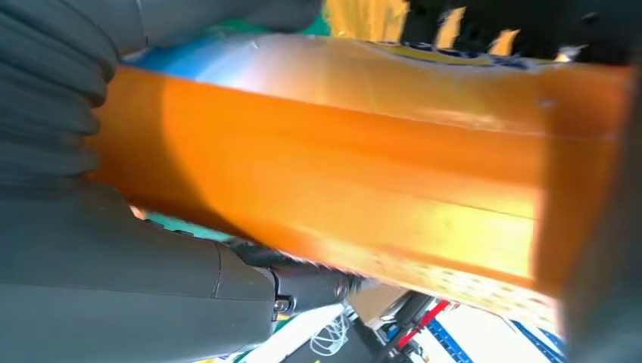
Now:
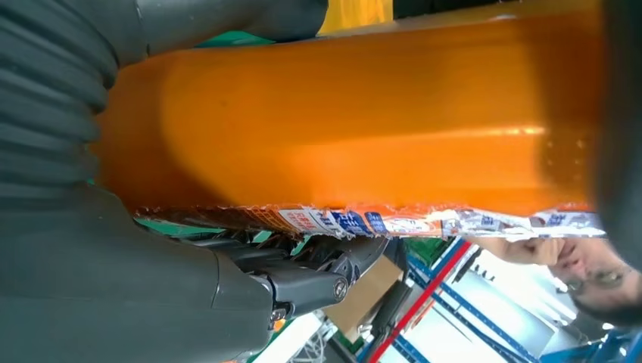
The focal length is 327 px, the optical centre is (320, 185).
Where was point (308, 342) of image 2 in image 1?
[330, 323]
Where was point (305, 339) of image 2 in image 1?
[326, 320]
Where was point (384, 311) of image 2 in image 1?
[409, 306]
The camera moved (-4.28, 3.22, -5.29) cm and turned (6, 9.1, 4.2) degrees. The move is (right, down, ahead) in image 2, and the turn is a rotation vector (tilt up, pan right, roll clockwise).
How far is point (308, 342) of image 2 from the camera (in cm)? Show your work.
Match in image 1: (330, 323)
Lens distortion: small
Corrected for the turn = (330, 323) rotated by (-6, -9.1, -4.2) degrees = (289, 367)
Shift in y = 367 - 342 = 25 px
Pixels from centre = 367 - 185 = 182 px
Depth = (focal length · move down - pixels from centre · move ahead) / shift = (327 · 3.22 - 182 · (-5.29)) / 25 = (1052.94 - (-962.78)) / 25 = 2015.72 / 25 = 80.6 cm
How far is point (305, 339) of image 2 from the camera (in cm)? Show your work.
Match in image 1: (326, 320)
Lens distortion: small
Corrected for the turn = (326, 320) rotated by (-6, -9.1, -4.2) degrees = (285, 364)
Shift in y = 364 - 339 = 25 px
Pixels from centre = 364 - 185 = 179 px
Depth = (focal length · move down - pixels from centre · move ahead) / shift = (327 · 3.22 - 179 · (-5.29)) / 25 = (1052.94 - (-946.91)) / 25 = 1999.85 / 25 = 80.0 cm
